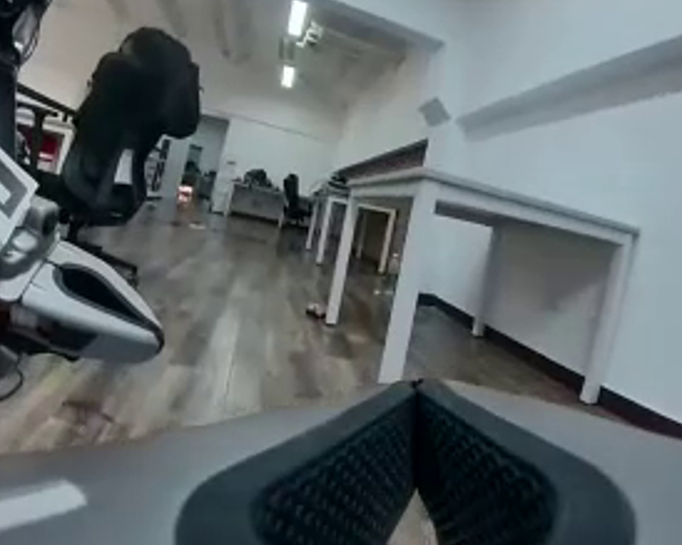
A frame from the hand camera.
What's the z-distance of pixel (543, 289) from the camera?
Approx. 175 cm
How far is it from pixel (95, 148) over to pixel (282, 148)?
Approx. 452 cm
Guess how far pixel (95, 148) is from the lens.
Approx. 149 cm
Range to pixel (267, 265)?
Approx. 342 cm
Give the depth of pixel (339, 200) relative to the camera.
Approx. 389 cm
Let me know the depth of pixel (282, 148).
Approx. 577 cm
Tell me which of pixel (518, 319) and pixel (494, 158) is more distant from the lens.
Pixel (494, 158)
